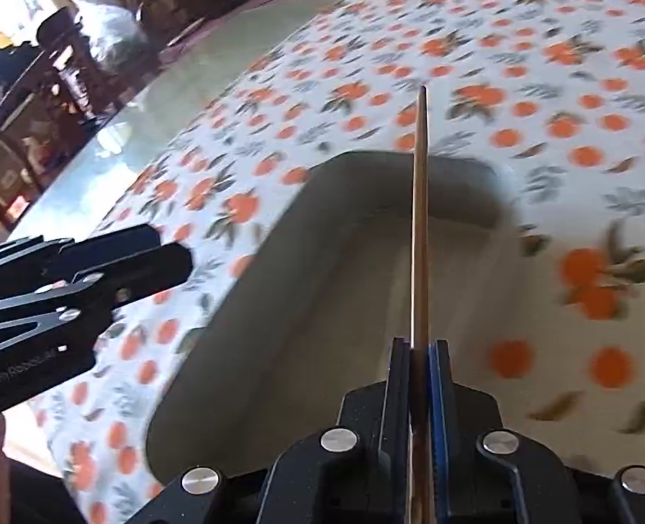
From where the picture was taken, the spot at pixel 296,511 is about 65 mm away.
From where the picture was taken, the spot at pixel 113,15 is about 1617 mm away.
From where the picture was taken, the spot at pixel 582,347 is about 181 mm away.
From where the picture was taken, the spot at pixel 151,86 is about 821 mm away.
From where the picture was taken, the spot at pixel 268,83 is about 530 mm away.
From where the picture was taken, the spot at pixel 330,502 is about 71 mm away.
